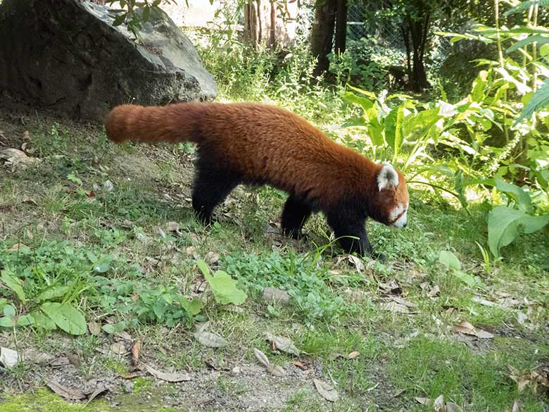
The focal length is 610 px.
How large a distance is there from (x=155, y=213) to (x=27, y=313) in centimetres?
182

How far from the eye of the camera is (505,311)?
3906mm

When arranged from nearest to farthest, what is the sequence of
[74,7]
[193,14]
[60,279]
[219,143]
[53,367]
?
[53,367] < [60,279] < [219,143] < [74,7] < [193,14]

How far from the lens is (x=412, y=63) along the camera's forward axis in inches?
404

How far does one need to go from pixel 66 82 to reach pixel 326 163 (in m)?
2.56

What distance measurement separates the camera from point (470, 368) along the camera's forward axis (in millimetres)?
3029

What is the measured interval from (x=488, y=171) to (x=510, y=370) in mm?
3469

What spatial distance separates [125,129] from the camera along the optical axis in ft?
15.3

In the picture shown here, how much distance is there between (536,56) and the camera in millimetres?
6453

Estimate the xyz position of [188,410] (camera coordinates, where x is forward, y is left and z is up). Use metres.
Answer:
(2.41, 0.34, -0.81)

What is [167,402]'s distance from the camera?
96.2 inches

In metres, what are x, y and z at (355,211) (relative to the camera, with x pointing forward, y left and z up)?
(4.79, -0.64, -0.04)

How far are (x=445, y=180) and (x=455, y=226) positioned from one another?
1.26 meters

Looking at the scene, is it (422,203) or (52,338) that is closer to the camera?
(52,338)

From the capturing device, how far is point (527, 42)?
3322mm

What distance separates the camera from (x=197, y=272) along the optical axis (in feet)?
11.6

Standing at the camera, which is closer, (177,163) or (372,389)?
(372,389)

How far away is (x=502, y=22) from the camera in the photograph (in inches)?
298

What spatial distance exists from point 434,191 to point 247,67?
314 cm

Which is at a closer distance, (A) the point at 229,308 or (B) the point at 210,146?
(A) the point at 229,308

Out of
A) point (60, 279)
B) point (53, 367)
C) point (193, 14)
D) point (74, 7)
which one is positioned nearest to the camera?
point (53, 367)

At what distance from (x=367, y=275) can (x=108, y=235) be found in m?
1.75

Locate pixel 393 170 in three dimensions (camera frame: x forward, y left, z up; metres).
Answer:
(4.86, -0.95, 0.28)
